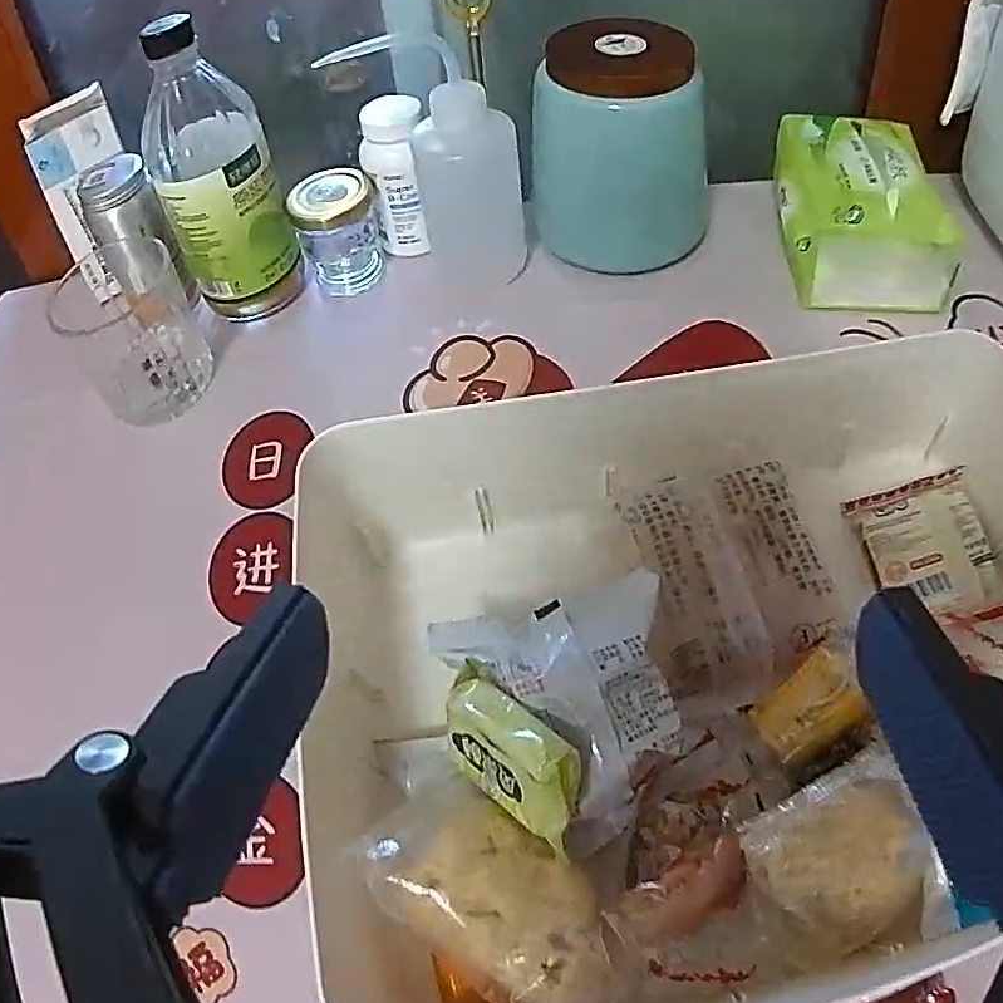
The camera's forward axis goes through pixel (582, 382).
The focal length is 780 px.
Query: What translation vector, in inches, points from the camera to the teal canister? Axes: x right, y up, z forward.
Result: (0.8, 6.5, 15.7)
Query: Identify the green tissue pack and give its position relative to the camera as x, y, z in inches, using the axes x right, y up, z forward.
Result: (6.5, 3.6, 16.5)
